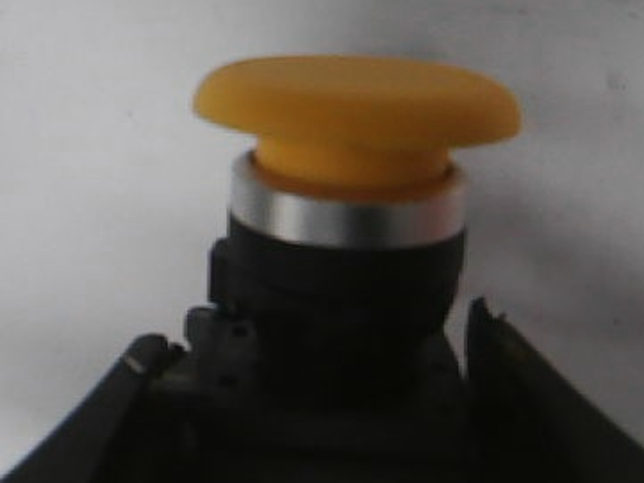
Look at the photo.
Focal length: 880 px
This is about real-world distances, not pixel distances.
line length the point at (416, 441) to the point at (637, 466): 2.7 cm
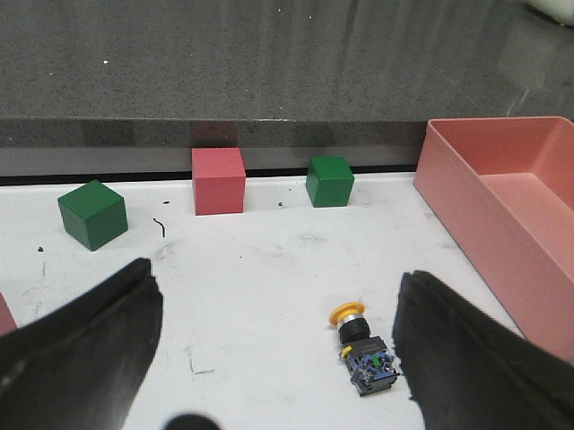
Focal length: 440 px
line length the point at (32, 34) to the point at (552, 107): 80.7 cm
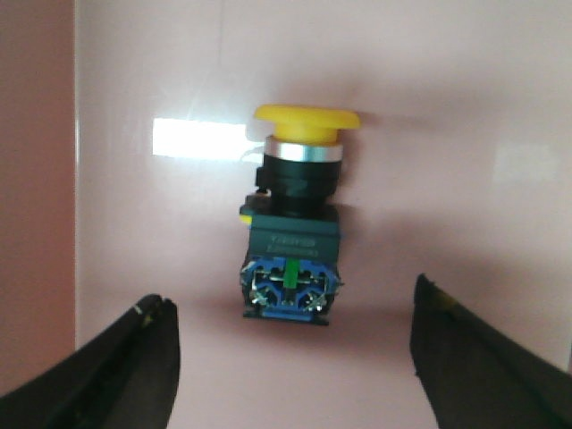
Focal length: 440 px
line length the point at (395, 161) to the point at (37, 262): 14.5 cm
